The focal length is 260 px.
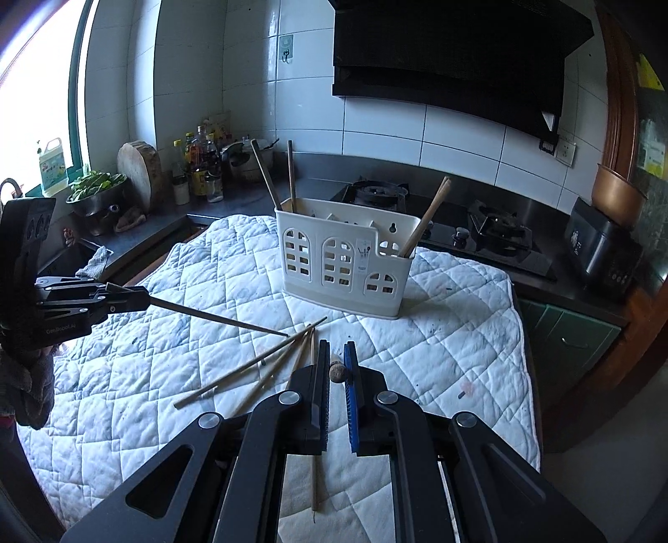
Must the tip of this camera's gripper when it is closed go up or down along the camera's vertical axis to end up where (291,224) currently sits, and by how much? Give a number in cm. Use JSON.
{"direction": "up", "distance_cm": 11.6}

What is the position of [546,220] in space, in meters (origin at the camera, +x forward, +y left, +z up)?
(0.785, -0.907, 0.272)

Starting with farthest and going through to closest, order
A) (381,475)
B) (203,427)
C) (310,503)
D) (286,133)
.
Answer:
1. (286,133)
2. (381,475)
3. (310,503)
4. (203,427)

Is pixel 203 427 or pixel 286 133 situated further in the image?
pixel 286 133

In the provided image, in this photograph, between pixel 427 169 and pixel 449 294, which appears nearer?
pixel 449 294

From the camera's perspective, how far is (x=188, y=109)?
2.688 feet

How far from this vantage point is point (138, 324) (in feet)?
1.097

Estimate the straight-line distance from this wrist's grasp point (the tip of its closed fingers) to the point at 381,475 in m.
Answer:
0.173

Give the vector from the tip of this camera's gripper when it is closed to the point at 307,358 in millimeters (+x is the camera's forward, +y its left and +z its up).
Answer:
(186, 34, -57)

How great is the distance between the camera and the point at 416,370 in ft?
0.992

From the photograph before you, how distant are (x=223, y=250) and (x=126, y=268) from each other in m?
0.372

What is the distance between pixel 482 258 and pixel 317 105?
882 mm

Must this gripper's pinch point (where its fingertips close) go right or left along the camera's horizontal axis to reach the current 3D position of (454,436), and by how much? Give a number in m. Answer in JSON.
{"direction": "right", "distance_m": 0.036}

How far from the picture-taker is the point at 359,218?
1.187 feet

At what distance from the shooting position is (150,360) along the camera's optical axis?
28.6cm

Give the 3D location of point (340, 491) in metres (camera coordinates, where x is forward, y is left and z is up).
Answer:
(0.185, -0.007, -0.196)

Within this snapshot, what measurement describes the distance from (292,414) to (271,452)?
1.9 centimetres

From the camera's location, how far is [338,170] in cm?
102.3

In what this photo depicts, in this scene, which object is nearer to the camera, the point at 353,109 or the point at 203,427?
the point at 203,427

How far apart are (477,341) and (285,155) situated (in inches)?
41.82

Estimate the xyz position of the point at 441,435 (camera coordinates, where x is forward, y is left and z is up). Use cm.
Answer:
(6.6, -3.4, -4.8)

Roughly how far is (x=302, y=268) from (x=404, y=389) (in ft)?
0.713

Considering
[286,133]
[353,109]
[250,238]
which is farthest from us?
[286,133]

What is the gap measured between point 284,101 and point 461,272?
1.026 meters

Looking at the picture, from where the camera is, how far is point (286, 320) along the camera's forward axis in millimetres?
367

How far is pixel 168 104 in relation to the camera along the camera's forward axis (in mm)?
708

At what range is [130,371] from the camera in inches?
10.32
